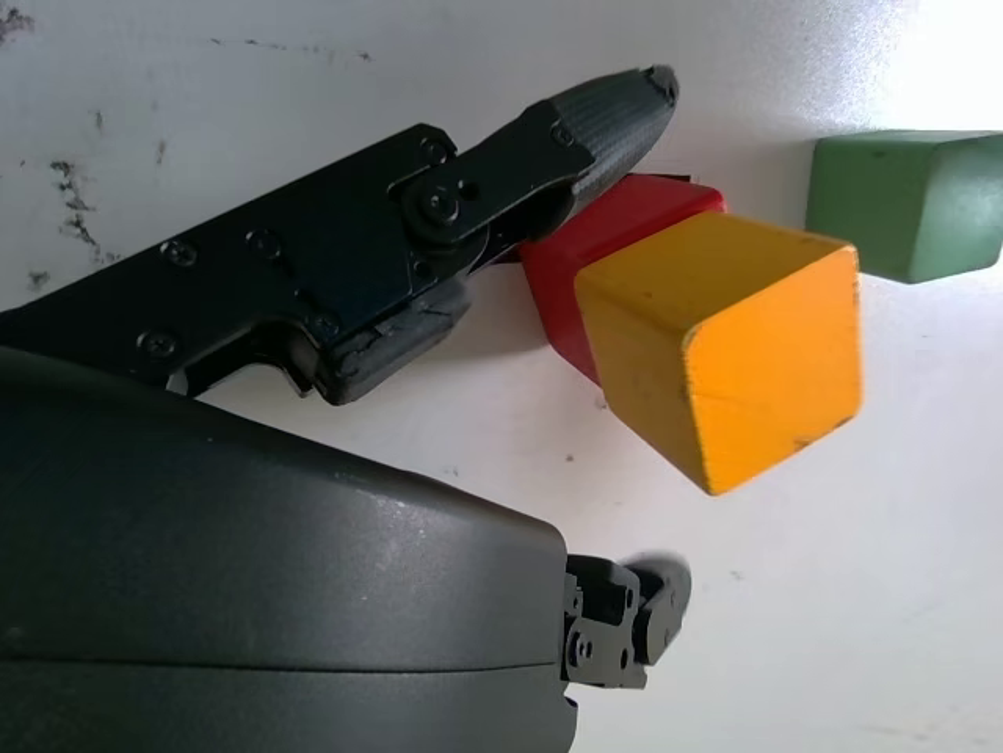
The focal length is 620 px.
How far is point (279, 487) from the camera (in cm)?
6.1
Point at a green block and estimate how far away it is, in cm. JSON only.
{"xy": [914, 196], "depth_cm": 19.3}
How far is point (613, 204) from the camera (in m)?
0.177
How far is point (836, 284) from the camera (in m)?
0.121
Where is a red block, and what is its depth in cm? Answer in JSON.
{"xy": [643, 204], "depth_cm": 17.0}
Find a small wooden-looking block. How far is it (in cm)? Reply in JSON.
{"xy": [723, 320], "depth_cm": 11.4}
